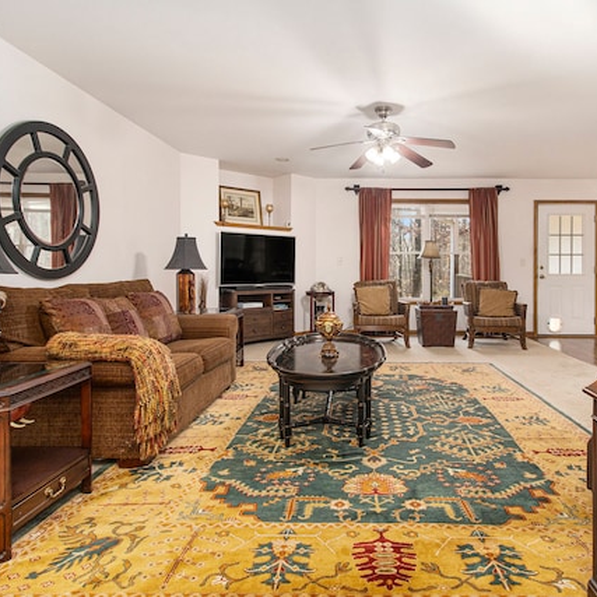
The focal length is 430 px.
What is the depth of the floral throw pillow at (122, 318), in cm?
305.9
